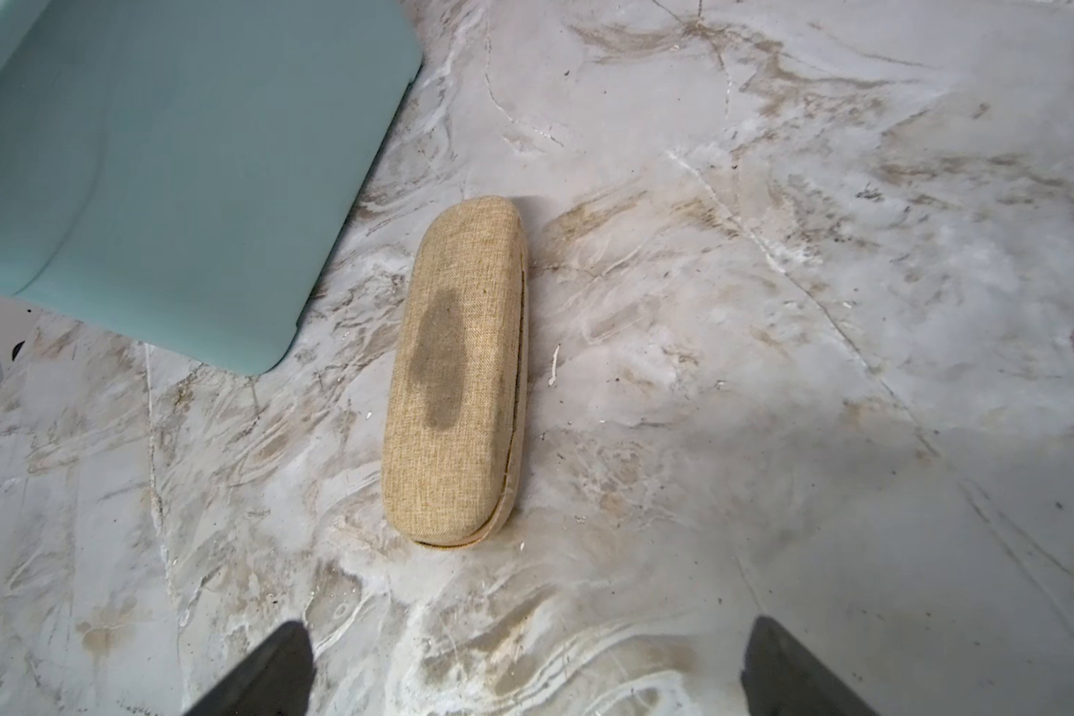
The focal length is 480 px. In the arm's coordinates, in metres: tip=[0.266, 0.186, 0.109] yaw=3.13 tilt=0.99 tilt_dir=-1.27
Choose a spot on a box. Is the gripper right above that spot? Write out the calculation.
Box: at (152, 135)
Going straight down, the gripper lands at: (641, 636)
Gap right in the picture ≈ -0.179 m
Gap up in the picture ≈ 0.192 m
Picture right, in the arm's axes = (cos(yaw), sin(yaw)) = (cos(3.13), sin(3.13)) = (-1.000, 0.012)
Picture up, in the arm's axes = (-sin(yaw), cos(yaw)) = (-0.012, -1.000)
Move = gap right × picture right + gap up × picture up = -0.179 × (-1.000, 0.012) + 0.192 × (-0.012, -1.000) = (0.177, -0.194) m
Goal = tip + move = (0.266, 0.186) + (0.177, -0.194) = (0.443, -0.008) m
Distance to move = √(0.177² + (-0.194)²) = 0.263 m
Lined up (within 0.02 m)? 0.263 ≥ 0.02, so no
